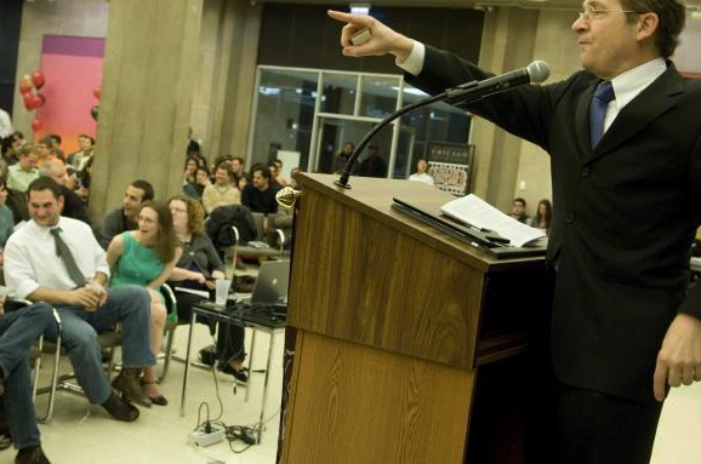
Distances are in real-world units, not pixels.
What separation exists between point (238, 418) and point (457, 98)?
3.94 meters

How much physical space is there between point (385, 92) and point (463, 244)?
1774 cm

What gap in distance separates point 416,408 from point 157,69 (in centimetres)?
726

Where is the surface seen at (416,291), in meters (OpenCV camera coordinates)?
(0.14, 0.13, 1.96)

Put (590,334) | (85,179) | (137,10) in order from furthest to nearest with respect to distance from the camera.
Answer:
(85,179), (137,10), (590,334)

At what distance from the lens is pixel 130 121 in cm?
872

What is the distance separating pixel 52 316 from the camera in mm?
4806

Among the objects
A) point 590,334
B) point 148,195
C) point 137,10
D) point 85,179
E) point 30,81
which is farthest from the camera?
point 30,81

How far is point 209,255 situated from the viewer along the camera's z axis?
6890mm

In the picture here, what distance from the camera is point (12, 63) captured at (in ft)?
78.3

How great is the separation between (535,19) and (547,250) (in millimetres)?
15997

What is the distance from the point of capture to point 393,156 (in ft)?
62.9

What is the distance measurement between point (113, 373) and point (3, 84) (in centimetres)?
2012

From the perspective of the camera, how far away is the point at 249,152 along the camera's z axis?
67.3 feet

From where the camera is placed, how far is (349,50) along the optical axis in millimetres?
2040

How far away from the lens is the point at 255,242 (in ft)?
30.8

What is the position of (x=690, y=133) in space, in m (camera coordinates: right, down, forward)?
(0.66, -0.19, 1.77)

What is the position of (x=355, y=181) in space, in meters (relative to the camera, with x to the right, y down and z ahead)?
(0.01, -0.13, 2.27)

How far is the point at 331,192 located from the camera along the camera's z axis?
6.66 feet

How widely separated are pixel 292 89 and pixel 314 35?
1.32 metres

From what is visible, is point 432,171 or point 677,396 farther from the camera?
point 432,171

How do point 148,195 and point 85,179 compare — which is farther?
point 85,179

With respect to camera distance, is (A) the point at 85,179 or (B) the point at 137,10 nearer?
(B) the point at 137,10
